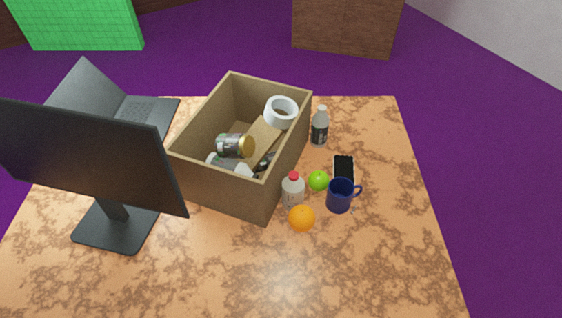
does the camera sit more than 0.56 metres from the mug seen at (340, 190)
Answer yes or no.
Yes

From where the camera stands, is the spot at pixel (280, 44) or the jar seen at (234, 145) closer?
The jar seen at (234, 145).

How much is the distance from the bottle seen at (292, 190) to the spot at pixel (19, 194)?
1.67 metres

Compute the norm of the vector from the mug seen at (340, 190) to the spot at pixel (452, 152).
roughly 1.27 metres

